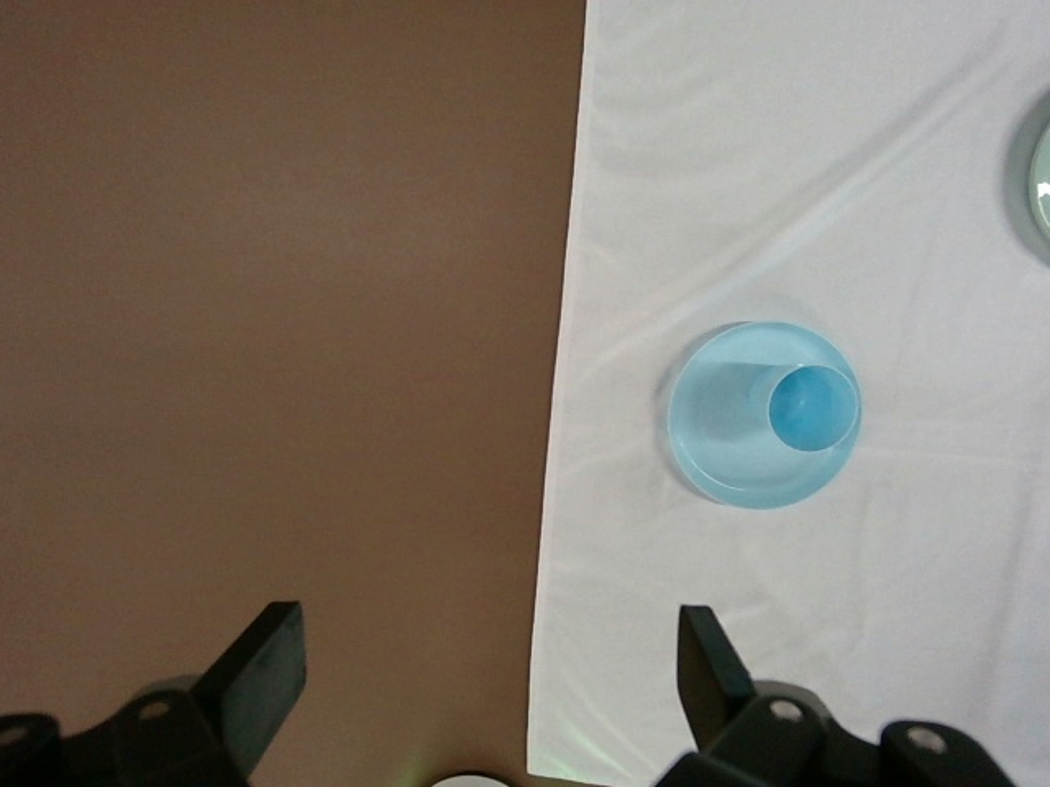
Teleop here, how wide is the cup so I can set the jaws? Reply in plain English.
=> The cup has a width of 6.4 cm.
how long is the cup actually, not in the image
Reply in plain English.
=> The estimated length of the cup is 13.6 cm.
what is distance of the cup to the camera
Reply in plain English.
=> As far as I can tell, the cup is 58.1 cm from the camera.
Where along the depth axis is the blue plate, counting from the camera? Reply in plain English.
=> The image puts the blue plate at a depth of 62.6 cm.
